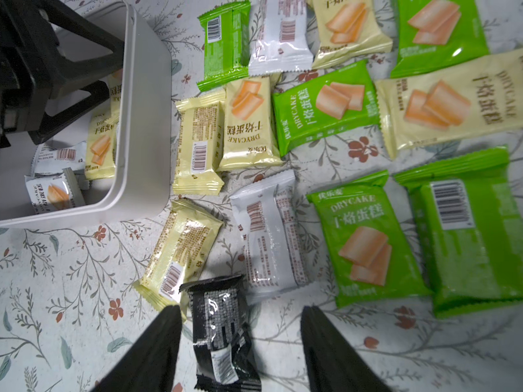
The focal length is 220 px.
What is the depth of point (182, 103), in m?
0.213
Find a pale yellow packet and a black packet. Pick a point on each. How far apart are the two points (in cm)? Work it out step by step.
Pale yellow packet: at (486, 95), depth ~ 12.9 cm
Black packet: at (221, 330), depth ~ 14.3 cm
Difference across the image ~ 20.9 cm
Depth difference = 14.3 - 12.9 = 1.4 cm
Total distance = sqrt(difference across the image**2 + depth difference**2) = sqrt(20.9**2 + 1.4**2) = 20.9 cm
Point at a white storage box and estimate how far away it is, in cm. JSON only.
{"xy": [131, 195], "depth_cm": 17.3}
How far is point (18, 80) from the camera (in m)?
0.140
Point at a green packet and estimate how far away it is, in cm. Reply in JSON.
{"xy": [482, 267], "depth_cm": 11.7}
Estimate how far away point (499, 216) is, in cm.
11.7
